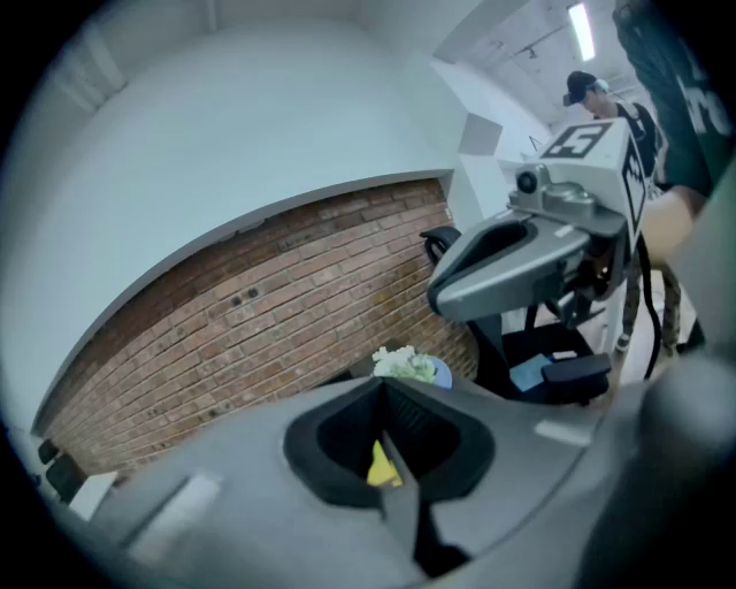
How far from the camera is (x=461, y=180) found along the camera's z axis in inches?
29.52

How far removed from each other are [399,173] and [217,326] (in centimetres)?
94.8

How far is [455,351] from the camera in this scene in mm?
976

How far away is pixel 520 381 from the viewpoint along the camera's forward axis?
22.19 inches

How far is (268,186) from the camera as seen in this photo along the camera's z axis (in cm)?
46.0

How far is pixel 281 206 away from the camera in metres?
0.521

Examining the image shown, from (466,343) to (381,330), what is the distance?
62.1 centimetres

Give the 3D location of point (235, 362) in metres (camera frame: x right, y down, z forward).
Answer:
(-0.548, 0.280, 0.556)

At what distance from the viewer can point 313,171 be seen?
50.8 cm

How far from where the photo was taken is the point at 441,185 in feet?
2.885

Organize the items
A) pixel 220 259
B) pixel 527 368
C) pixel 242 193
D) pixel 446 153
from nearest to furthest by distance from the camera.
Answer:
pixel 242 193, pixel 220 259, pixel 527 368, pixel 446 153

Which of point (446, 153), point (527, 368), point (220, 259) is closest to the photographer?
point (220, 259)

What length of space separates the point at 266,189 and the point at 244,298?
1.311 ft

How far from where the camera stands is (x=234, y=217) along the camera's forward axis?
0.429 meters

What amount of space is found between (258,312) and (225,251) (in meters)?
0.267

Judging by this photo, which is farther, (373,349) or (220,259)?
(373,349)

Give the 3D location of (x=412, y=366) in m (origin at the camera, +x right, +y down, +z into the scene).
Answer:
(0.108, 0.204, 0.452)

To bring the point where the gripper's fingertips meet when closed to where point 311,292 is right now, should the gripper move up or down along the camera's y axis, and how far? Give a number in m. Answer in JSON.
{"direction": "up", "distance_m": 0.053}

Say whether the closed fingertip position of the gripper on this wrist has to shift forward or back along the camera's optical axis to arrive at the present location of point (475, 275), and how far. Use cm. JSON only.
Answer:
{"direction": "back", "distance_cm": 2.0}

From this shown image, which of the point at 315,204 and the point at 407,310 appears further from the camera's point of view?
the point at 407,310

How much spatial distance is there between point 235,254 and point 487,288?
29.85 inches

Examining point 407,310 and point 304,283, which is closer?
point 304,283

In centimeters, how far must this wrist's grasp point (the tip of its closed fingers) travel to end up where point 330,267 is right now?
62.6

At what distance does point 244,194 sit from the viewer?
0.433 meters

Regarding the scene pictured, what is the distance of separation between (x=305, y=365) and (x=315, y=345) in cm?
9.6

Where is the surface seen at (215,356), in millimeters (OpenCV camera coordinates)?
(-624, 252, 526)

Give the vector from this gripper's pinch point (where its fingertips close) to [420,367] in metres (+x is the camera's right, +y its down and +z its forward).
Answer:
(0.120, 0.151, 0.332)
